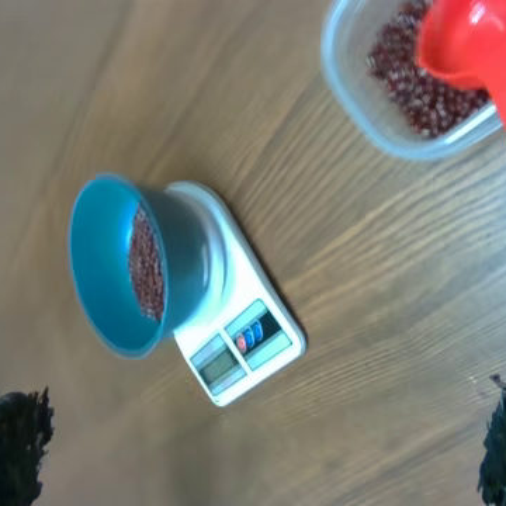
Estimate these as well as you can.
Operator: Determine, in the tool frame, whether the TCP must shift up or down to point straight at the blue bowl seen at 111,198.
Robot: down
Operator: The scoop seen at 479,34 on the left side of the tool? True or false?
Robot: false
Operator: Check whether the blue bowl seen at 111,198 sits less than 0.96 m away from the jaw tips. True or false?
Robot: true
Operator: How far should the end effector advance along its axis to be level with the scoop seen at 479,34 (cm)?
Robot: 19.2 cm
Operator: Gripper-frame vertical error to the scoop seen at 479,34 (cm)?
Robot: up 7.6 cm
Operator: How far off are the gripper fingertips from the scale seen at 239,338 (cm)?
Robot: 35.3 cm
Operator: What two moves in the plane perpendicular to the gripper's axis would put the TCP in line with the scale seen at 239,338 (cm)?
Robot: left 3.3 cm, down 19.0 cm
